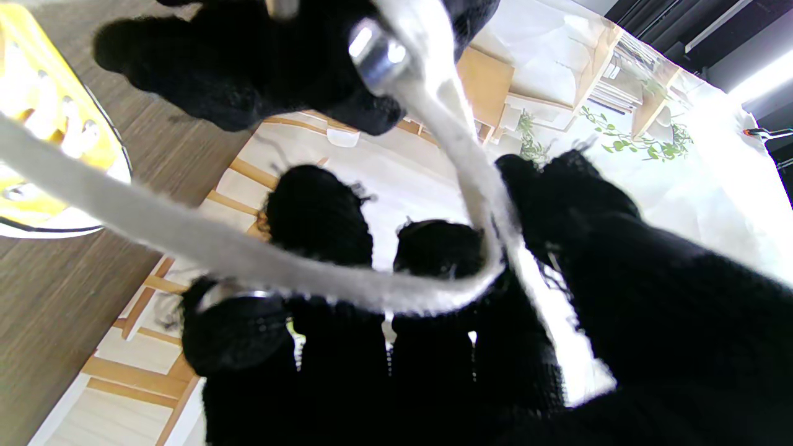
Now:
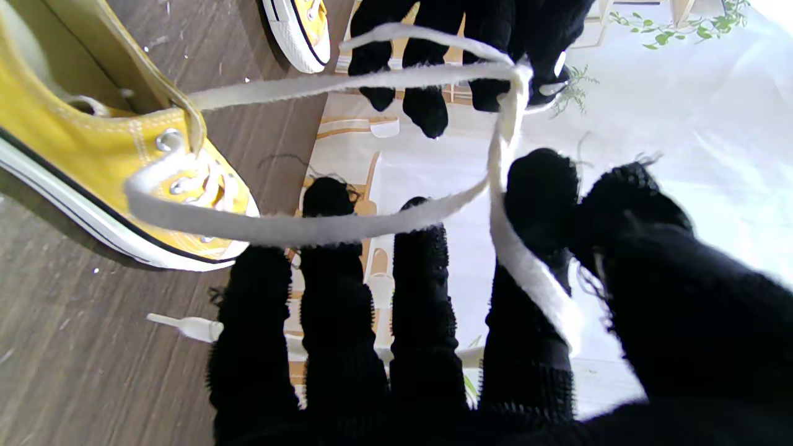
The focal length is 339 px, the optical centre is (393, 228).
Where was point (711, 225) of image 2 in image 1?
hidden
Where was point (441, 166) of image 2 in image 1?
[387, 195]
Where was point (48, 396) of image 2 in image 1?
out of view
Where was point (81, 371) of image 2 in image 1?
out of view
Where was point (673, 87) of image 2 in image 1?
hidden
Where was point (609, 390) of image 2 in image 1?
out of view
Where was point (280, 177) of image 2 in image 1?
[200, 148]
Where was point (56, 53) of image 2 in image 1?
out of view
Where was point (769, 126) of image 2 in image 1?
hidden
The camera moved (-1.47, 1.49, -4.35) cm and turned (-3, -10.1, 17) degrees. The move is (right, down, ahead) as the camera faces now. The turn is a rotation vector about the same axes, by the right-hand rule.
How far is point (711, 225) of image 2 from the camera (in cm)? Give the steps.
In image 1: hidden, so can't triangulate
Depth by eye ≈ 49.1 cm
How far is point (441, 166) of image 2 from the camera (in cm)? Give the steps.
In image 1: (387, 195)
Lens distortion: small
Without the rotation = (387, 195) rotated by (3, 10.1, -17) degrees = (434, 171)
Disparity in x = 434 − 441 = -7 px, too small to triangulate
Depth by eye ≈ 50.3 cm
